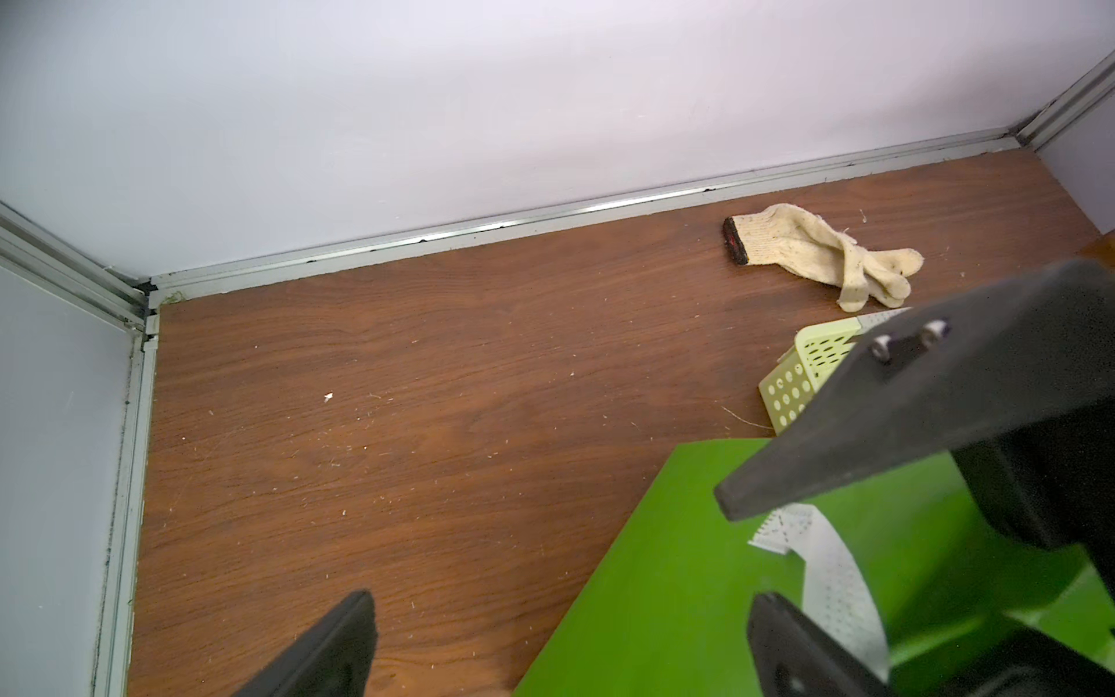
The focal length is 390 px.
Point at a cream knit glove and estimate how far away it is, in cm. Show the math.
Pixel: (826, 254)
Edges: (724, 222), (910, 292)
Apparent size = sqrt((910 - 724)^2 + (292 - 222)^2) = 199 px
Real size: about 21.7 cm
Distance from the camera = focal length * real size / apparent size = 390 * 21.7 / 199 = 42.5 cm
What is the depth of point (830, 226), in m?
0.49
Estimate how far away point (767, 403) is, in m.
0.38
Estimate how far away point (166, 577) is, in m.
0.32
